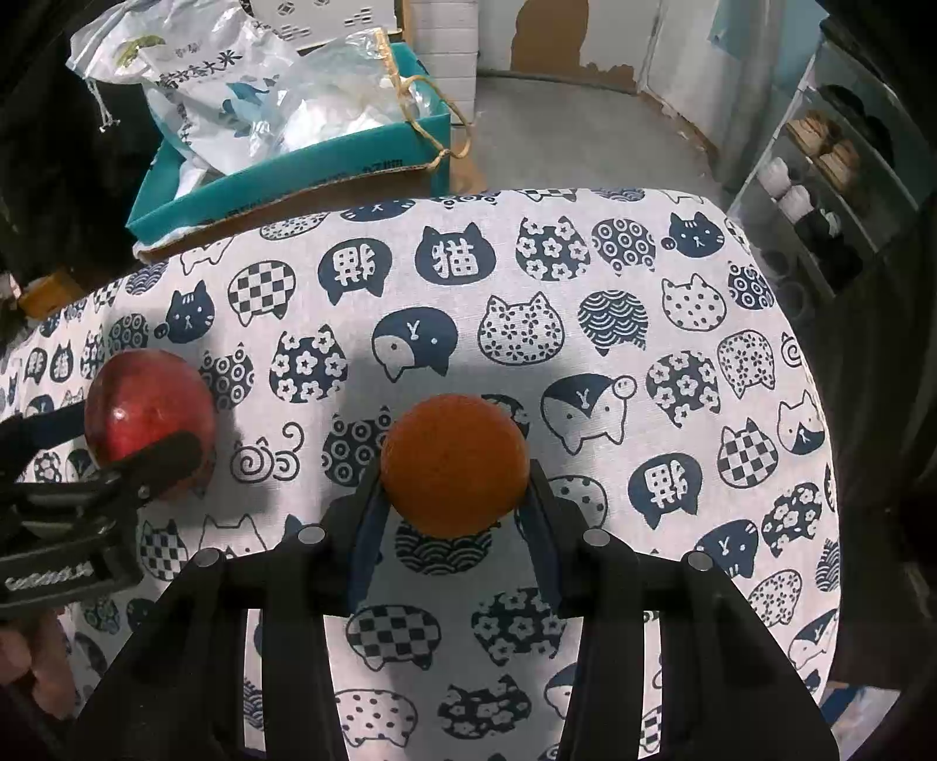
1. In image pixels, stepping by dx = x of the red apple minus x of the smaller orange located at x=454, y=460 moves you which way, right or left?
Left.
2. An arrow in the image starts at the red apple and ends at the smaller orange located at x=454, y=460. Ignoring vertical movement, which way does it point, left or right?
Right.
